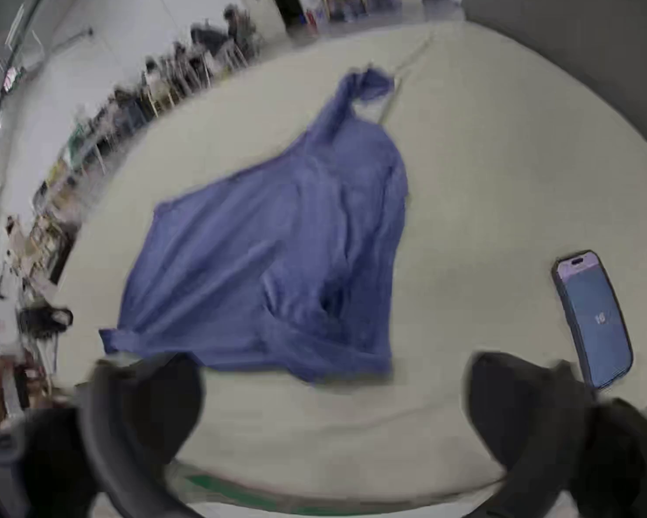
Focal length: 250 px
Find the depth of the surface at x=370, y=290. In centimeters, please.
27.4 cm.

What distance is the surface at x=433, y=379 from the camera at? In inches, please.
8.3 in.

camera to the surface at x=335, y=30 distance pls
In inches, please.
140.7 in.

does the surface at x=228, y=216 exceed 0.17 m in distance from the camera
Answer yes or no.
Yes.

